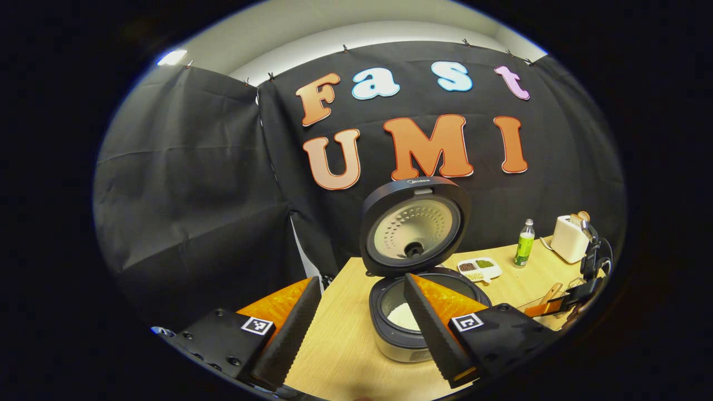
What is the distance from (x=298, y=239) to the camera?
1.11 metres

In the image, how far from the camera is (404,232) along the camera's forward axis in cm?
34.0

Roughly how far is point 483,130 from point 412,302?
0.81m

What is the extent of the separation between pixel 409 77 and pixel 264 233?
45.28 inches

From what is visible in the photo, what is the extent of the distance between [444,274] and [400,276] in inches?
4.20

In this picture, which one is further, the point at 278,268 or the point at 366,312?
the point at 278,268

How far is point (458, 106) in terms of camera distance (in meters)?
0.58

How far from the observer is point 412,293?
0.379 feet

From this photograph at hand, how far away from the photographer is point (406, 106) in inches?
26.25

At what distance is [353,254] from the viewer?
1009mm

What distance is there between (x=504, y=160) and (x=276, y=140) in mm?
1204

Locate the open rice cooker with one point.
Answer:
(401, 343)

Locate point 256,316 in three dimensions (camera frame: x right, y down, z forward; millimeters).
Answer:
(-58, 74, 70)

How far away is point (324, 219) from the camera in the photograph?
1.04m

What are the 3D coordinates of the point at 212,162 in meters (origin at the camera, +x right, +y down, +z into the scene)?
(-0.623, -0.197, 0.564)

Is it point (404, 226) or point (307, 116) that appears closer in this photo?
point (404, 226)

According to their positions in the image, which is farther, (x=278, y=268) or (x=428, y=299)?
(x=278, y=268)

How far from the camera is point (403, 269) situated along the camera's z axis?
0.38 metres
